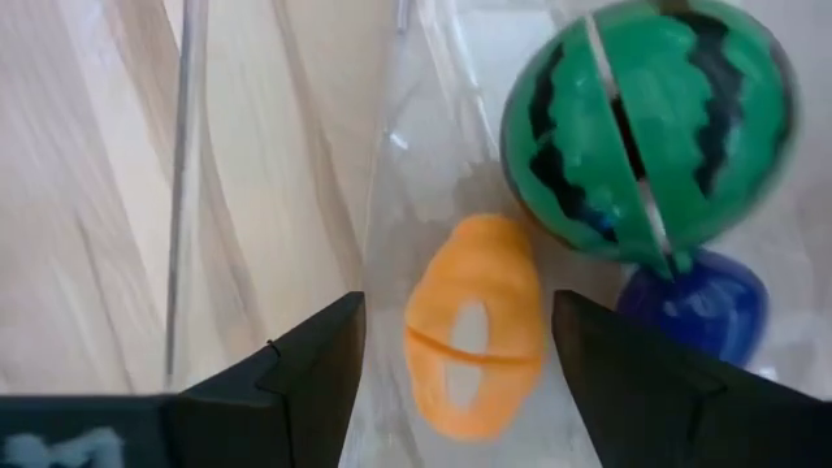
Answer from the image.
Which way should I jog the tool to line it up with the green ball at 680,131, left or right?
right
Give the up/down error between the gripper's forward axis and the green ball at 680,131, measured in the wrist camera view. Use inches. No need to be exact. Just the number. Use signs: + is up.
2
